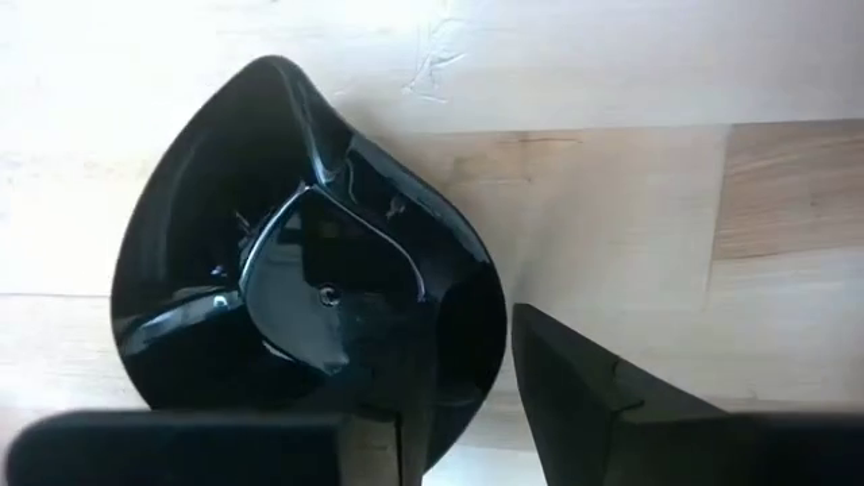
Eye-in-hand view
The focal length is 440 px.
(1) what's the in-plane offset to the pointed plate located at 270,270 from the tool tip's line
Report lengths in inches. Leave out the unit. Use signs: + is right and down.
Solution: (-1.8, -0.7)
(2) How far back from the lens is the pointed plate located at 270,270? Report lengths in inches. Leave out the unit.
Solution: 3.6
